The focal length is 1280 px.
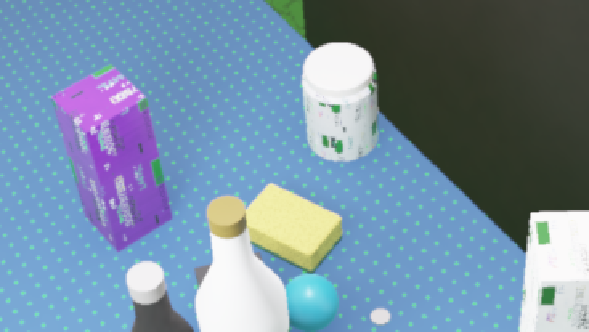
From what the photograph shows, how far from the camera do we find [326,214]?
1329 millimetres

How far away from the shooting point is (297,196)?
53.13 inches

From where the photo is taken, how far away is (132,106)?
1243 millimetres

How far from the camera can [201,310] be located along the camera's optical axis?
106.0 cm

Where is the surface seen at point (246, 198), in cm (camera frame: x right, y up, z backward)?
(-5.3, -3.5, -139.8)

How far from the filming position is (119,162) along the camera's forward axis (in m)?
1.28

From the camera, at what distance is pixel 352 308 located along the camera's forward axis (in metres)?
1.29

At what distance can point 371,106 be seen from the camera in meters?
1.38

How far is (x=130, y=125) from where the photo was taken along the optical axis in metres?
1.26

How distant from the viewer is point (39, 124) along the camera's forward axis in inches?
58.99
